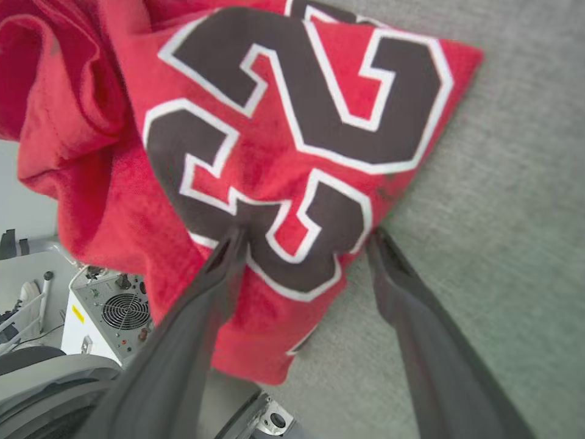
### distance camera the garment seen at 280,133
From the viewpoint of this photo, the garment seen at 280,133 is 97 mm away.

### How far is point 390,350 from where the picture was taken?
From the viewpoint of this photo, point 390,350 is 122 mm away.

